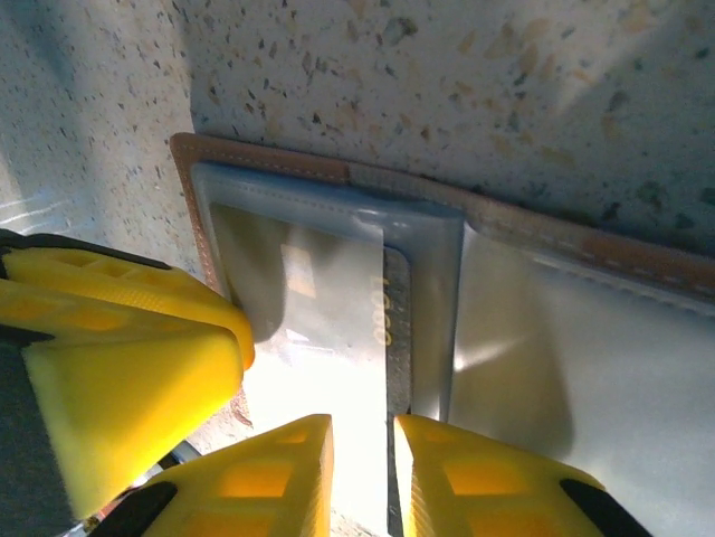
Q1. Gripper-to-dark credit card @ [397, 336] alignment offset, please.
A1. Shift 0.006 m right and 0.021 m up.

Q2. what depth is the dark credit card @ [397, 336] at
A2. The depth is 0.090 m.

